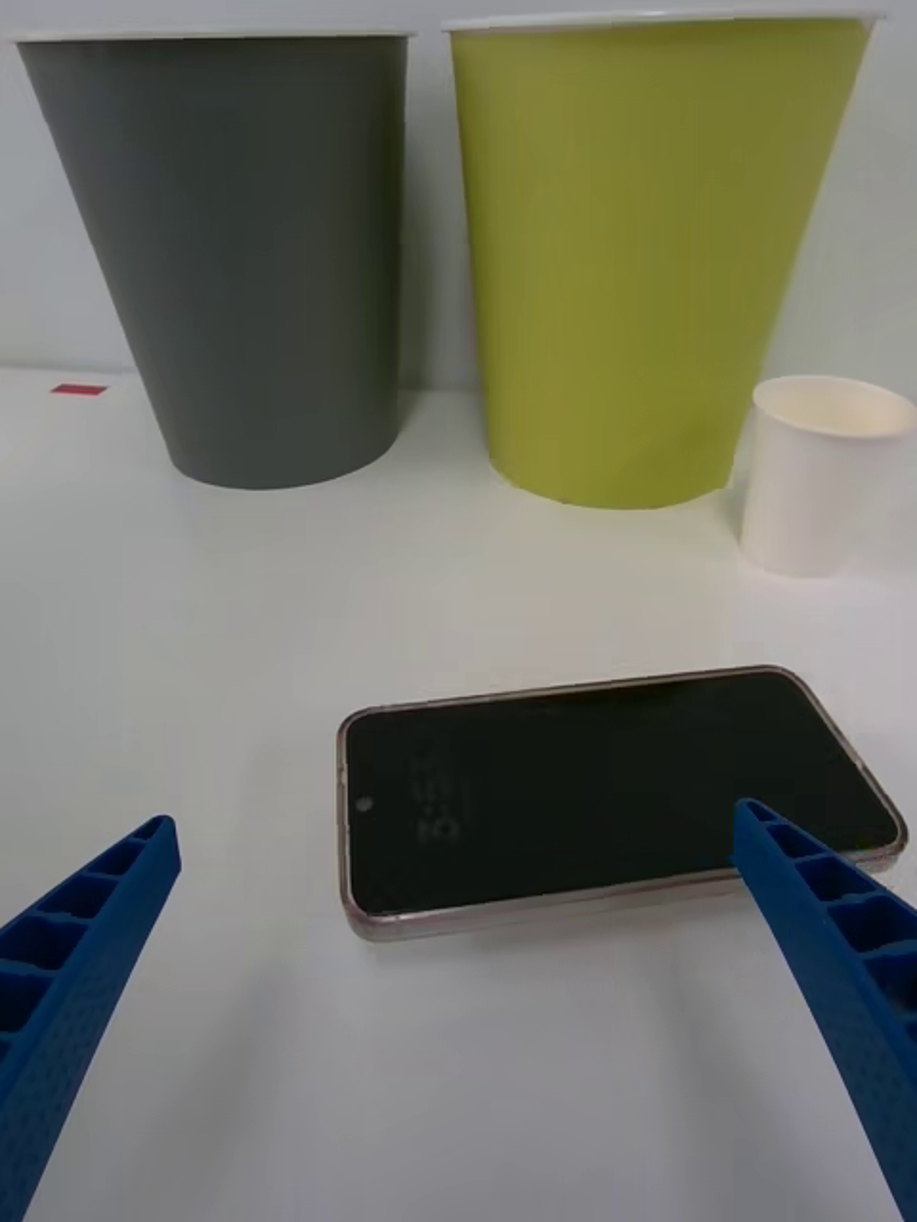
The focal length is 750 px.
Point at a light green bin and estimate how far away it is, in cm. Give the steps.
Location: (640, 268)
Edges: (660, 22), (668, 505)
Apparent size = sqrt((668 - 660)**2 + (505 - 22)**2) = 483 px
Physical size ~ 23.0 cm
Distance = focal length * physical size / apparent size = 750 * 23.0 / 483 = 35.7 cm
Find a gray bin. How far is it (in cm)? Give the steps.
Location: (239, 268)
Edges: (213, 37), (213, 484)
Apparent size = 484 - 37 = 447 px
Physical size ~ 23.1 cm
Distance = focal length * physical size / apparent size = 750 * 23.1 / 447 = 38.8 cm
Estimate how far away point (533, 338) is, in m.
0.391
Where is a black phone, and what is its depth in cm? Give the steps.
Location: (600, 793)
Edges: (339, 830), (862, 760)
Apparent size = sqrt((862 - 339)**2 + (830 - 760)**2) = 528 px
Physical size ~ 16.4 cm
Distance = focal length * physical size / apparent size = 750 * 16.4 / 528 = 23.3 cm
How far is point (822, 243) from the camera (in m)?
0.482
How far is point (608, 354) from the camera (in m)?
0.378
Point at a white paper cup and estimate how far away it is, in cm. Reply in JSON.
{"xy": [822, 476], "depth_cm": 33.6}
